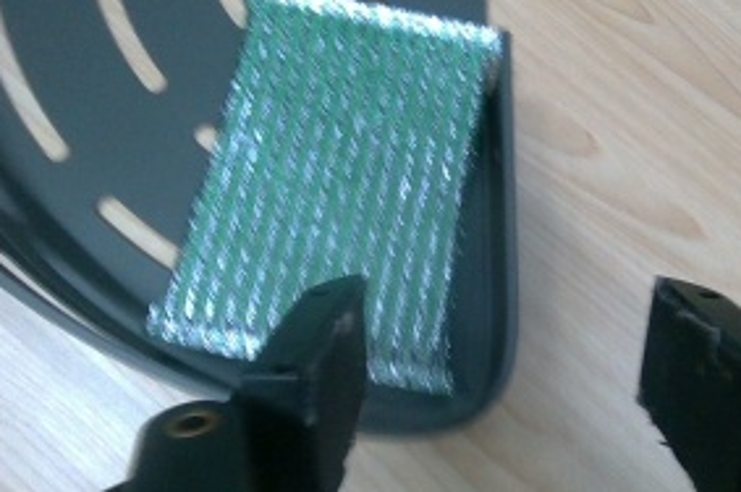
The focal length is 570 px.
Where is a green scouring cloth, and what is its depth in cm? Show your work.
Position in the image: (328, 200)
Edges: (211, 163), (455, 208)
Apparent size = sqrt((455 - 211)^2 + (208 - 163)^2) = 248 px
Physical size ≈ 7.8 cm
Distance from the camera = focal length * physical size / apparent size = 570 * 7.8 / 248 = 17.9 cm
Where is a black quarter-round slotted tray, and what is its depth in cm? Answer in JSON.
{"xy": [19, 221], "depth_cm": 18.5}
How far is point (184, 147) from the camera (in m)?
0.197
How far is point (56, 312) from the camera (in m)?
0.143
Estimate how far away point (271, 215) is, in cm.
17.5
